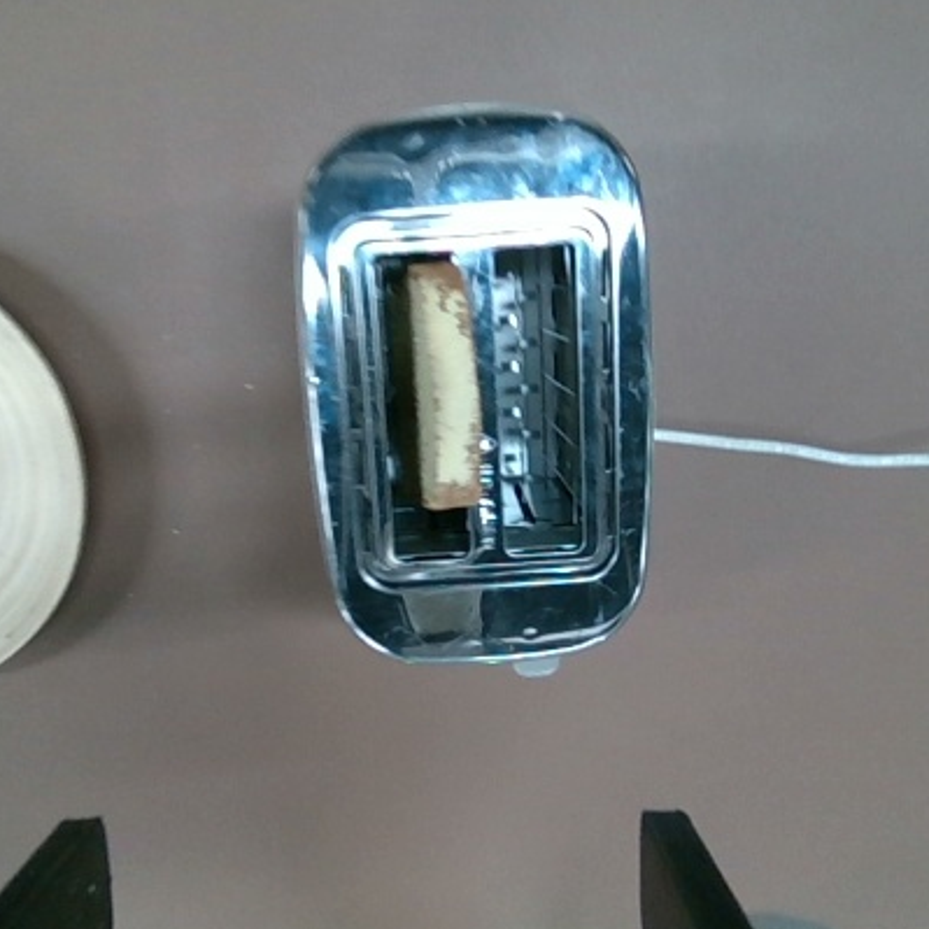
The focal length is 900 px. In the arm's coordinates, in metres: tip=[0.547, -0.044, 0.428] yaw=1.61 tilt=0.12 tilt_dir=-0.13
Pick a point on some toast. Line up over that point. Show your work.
Toast: pixel (436, 380)
Going straight down, the gripper lands at: (418, 499)
Offset right in the picture ≈ 0.009 m
Offset up in the picture ≈ 0.060 m
Picture right, in the arm's axes = (cos(yaw), sin(yaw)) = (cos(1.61), sin(1.61)) = (-0.039, 0.999)
Picture up, in the arm's axes = (-sin(yaw), cos(yaw)) = (-0.999, -0.039)
Move = offset right × picture right + offset up × picture up = 0.009 × (-0.039, 0.999) + 0.060 × (-0.999, -0.039) = (-0.060, 0.007) m
Goal = tip + move = (0.547, -0.044) + (-0.060, 0.007) = (0.487, -0.037) m
Length of the move = √((-0.060)² + 0.007²) = 0.060 m
Lined up before the move (within 0.02 m)? 0.060 ≥ 0.02, so no
